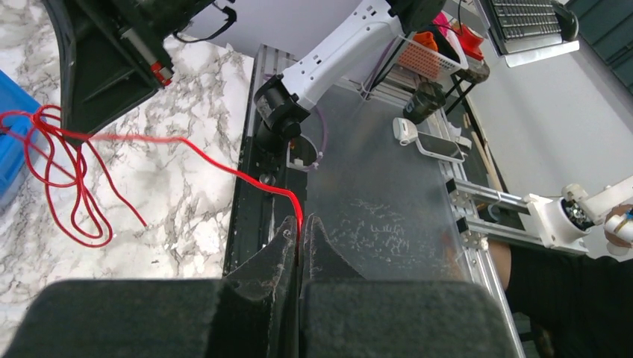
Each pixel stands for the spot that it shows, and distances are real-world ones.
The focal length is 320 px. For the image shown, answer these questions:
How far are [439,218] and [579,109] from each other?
1.957 metres

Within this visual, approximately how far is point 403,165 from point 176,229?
1.741 feet

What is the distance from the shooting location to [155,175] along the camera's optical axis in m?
0.512

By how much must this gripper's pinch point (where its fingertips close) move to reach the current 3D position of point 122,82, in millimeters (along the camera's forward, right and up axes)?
(115, -155, 102)

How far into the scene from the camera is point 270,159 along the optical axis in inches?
24.31

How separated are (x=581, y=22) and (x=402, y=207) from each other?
2.175m

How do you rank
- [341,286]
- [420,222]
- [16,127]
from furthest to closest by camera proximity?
[420,222] > [16,127] > [341,286]

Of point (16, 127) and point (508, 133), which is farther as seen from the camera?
point (508, 133)

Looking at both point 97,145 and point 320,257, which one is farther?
point 97,145

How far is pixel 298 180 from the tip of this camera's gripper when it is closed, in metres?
0.479

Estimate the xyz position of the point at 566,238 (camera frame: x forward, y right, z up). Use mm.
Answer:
(820, 633, -143)

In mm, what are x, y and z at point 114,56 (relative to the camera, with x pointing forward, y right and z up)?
(250, -160, 99)

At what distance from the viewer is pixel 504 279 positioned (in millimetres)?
871

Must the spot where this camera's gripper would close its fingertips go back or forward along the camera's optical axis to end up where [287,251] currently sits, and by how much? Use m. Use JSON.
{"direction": "back", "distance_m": 0.051}

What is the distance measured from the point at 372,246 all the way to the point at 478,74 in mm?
1407

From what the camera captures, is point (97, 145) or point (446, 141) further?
point (446, 141)

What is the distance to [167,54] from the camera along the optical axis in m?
0.261

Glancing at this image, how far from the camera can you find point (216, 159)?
0.576 metres

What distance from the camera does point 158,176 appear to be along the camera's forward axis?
0.513 meters

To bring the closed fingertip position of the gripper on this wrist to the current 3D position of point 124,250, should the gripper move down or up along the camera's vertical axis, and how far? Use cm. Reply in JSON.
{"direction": "down", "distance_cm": 7.4}

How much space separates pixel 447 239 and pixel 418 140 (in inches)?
10.61

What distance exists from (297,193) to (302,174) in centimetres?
5.0

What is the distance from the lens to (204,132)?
1.952 ft

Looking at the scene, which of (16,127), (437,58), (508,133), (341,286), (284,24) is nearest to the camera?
(341,286)

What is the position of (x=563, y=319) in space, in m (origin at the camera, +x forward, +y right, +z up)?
(0.851, 0.652, -0.365)

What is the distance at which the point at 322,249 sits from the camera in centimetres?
10.0

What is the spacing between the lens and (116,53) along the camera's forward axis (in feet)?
0.817
